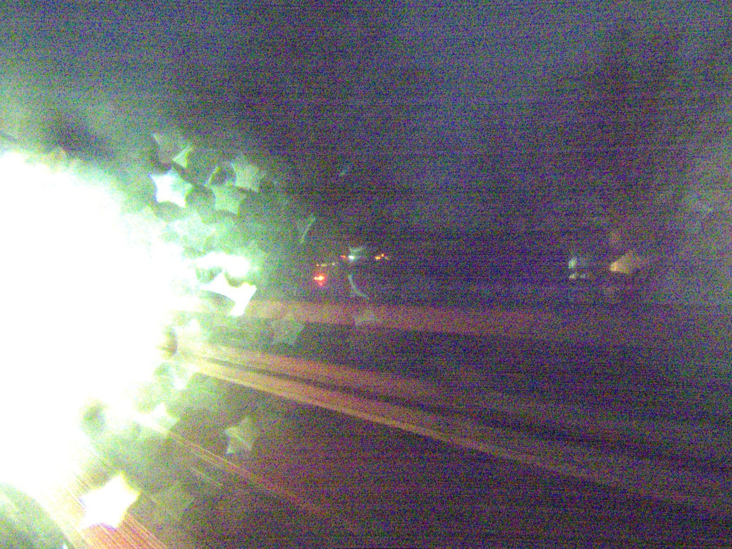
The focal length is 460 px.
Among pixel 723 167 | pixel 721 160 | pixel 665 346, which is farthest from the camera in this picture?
pixel 721 160

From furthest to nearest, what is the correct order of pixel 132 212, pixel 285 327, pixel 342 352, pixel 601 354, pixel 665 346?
pixel 132 212, pixel 342 352, pixel 285 327, pixel 601 354, pixel 665 346

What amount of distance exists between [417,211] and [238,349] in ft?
22.7

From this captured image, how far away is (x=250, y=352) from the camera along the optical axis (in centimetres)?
1320

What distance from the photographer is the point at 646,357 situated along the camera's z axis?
219 centimetres

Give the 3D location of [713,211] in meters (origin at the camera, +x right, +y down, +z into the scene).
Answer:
(14.23, -2.51, 18.19)

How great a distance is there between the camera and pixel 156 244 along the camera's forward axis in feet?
124

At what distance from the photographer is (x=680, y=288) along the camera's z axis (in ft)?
57.2

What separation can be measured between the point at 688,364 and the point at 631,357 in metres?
0.24

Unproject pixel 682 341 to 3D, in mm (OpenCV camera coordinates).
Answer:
(1476, 301, 2075)

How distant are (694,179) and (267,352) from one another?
1928 cm

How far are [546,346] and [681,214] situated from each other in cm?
1935

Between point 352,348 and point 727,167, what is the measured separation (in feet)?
55.9

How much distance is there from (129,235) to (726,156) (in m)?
38.7

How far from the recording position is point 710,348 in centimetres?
200

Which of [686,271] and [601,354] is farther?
[686,271]

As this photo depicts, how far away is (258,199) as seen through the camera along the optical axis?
1703cm

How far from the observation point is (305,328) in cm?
405

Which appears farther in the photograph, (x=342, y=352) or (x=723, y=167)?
(x=723, y=167)

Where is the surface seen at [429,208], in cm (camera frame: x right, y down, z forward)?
(181, -183, 1296)

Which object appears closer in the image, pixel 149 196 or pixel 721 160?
pixel 721 160

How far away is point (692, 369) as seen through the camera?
6.69ft

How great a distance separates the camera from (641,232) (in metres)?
21.1
